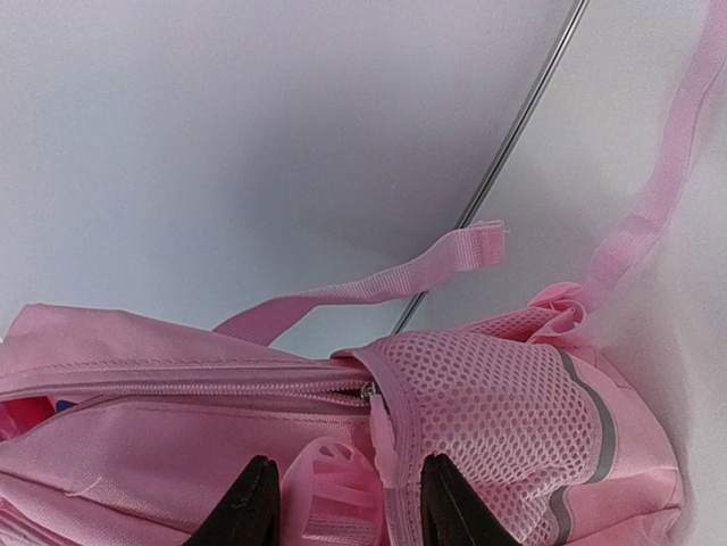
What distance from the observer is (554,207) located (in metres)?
0.305

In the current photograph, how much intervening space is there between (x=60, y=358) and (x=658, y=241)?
0.326 m

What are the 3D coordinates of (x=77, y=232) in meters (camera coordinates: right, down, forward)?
(-0.423, -0.063, 0.493)

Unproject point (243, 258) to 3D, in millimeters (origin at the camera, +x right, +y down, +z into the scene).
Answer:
(-162, -22, 552)

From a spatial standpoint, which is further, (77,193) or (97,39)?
(77,193)

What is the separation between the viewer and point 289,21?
1.030ft

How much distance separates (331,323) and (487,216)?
14.11 inches

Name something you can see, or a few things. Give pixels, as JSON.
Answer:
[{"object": "mesh side pocket", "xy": [500, 398]}]

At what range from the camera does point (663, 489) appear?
13.9 cm

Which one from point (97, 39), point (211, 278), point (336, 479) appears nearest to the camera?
point (336, 479)

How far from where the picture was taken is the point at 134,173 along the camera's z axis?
16.90 inches

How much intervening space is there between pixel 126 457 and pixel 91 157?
44.3 centimetres

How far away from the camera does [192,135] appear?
401 millimetres

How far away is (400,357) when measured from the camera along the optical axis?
13.0 centimetres

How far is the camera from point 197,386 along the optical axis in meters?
0.119

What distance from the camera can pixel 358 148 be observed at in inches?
16.79

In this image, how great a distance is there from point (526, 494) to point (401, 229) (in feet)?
1.404

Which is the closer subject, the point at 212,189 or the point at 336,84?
the point at 336,84
